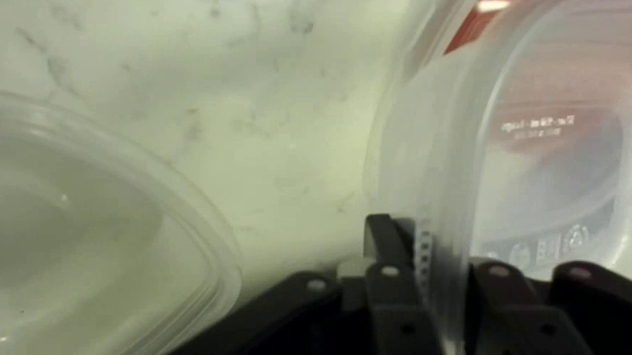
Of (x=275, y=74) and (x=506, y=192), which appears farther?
(x=275, y=74)

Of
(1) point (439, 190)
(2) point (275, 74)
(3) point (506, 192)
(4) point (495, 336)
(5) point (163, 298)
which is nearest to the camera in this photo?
(4) point (495, 336)

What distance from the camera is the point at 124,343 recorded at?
0.30 m

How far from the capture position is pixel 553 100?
19.9cm

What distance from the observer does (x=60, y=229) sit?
0.25 meters

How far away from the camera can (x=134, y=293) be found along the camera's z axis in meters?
0.29

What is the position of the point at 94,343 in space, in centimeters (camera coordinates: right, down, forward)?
(-12.7, 9.5, 29.3)

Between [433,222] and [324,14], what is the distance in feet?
0.47

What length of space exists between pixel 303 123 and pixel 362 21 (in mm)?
61

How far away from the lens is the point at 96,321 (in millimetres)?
287

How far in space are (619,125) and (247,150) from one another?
0.559ft

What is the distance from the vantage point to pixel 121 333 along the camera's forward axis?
29.8 centimetres

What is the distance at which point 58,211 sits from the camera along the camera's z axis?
240 mm

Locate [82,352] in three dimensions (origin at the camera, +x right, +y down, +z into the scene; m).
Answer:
(-0.134, 0.100, 0.293)

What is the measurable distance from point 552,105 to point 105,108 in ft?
0.59

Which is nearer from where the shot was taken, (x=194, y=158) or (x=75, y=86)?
(x=75, y=86)

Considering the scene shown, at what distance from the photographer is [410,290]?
0.12 m
